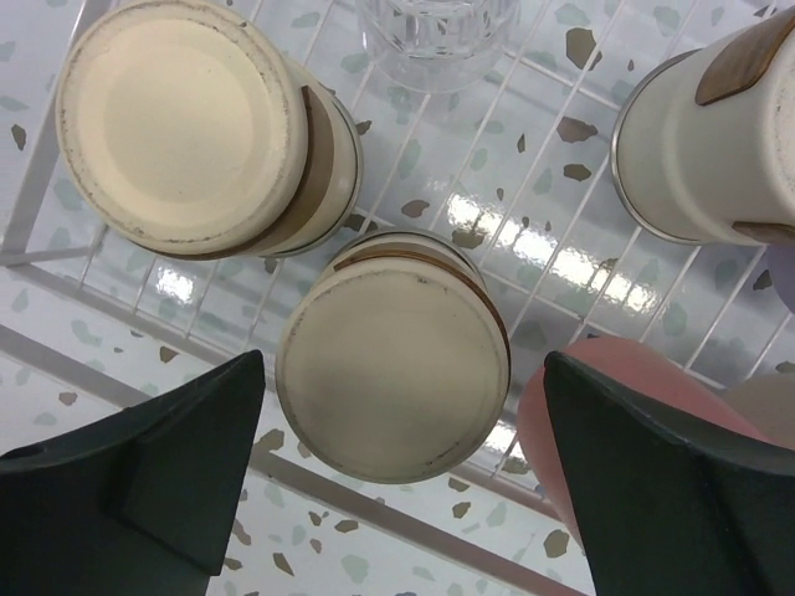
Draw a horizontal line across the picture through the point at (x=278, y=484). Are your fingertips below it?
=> no
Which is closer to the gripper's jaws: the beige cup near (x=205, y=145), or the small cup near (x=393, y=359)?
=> small cup
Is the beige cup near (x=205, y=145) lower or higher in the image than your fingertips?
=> higher
